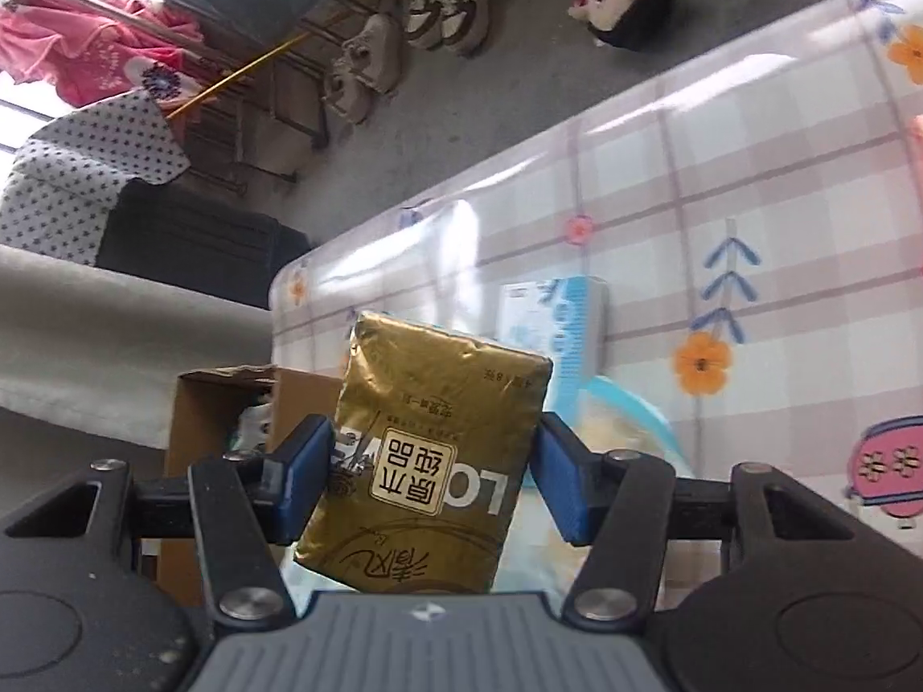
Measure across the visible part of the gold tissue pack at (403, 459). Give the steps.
True size ~ 4.0 cm
Edge pixels: (336, 442), (518, 489)
Apparent size = sqrt((518 - 336)**2 + (489 - 442)**2) = 188 px
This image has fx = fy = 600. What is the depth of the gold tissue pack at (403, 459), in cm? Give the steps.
Depth = focal length * true size / apparent size = 600 * 4.0 / 188 = 12.8 cm
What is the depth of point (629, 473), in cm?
8.9
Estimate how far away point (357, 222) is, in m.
1.523
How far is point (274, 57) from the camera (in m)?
1.785
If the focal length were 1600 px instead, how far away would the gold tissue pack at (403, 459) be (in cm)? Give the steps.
Depth = focal length * true size / apparent size = 1600 * 4.0 / 188 = 34.0 cm
